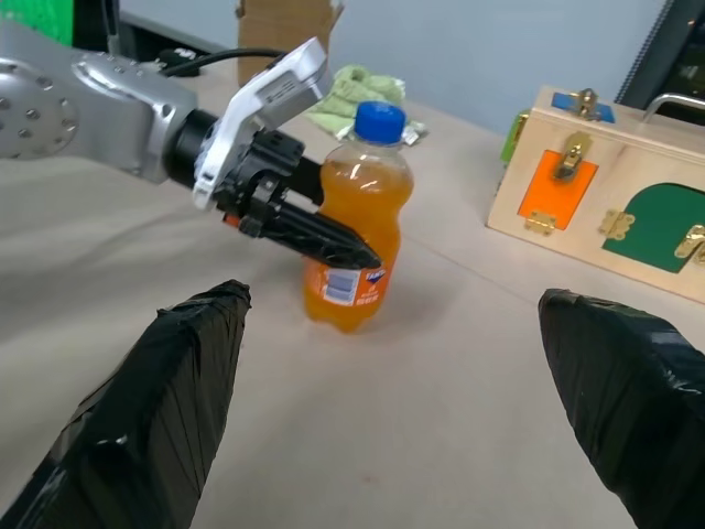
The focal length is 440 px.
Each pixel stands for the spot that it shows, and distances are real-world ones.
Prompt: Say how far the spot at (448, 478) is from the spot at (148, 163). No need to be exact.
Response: The distance is about 0.23 meters.

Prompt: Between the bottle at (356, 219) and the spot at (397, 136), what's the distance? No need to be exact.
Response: Straight line: 0.05 meters.

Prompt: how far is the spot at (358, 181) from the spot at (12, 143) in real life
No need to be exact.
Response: Just about 0.17 meters.

